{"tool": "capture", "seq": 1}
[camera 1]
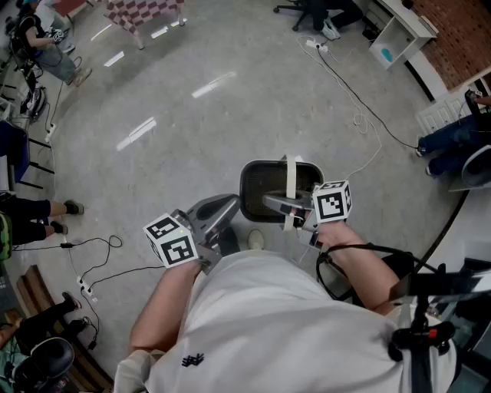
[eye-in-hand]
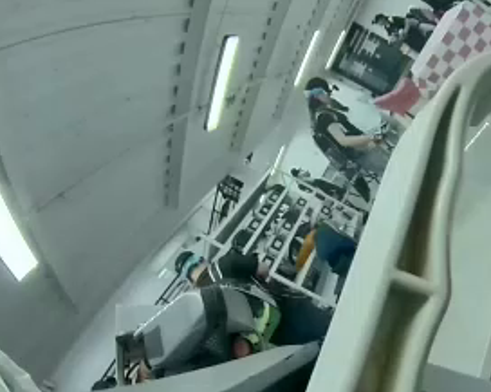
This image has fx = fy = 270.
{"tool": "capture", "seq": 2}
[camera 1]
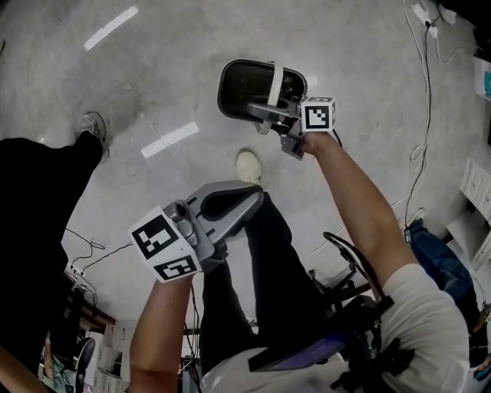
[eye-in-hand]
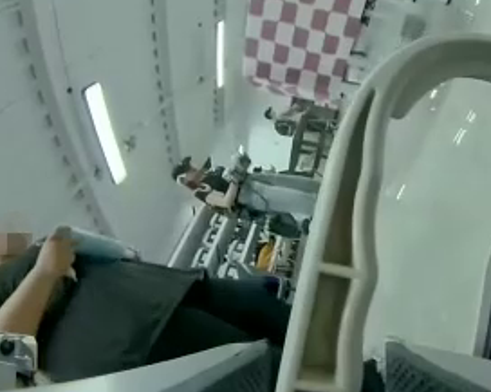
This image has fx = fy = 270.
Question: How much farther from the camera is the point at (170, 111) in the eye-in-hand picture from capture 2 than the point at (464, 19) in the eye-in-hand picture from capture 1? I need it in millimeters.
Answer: 2572 mm

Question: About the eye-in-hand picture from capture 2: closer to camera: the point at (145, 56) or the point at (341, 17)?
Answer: the point at (341, 17)

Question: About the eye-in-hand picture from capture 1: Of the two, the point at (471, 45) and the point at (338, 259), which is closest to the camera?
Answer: the point at (471, 45)

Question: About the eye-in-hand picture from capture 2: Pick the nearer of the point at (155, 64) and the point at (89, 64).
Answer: the point at (89, 64)

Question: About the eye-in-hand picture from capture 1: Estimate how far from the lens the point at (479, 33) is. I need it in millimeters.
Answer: about 891 mm

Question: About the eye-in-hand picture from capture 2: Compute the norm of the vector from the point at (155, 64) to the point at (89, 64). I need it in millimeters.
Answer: about 953 mm

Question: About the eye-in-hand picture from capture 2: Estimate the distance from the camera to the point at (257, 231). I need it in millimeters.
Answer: about 3286 mm

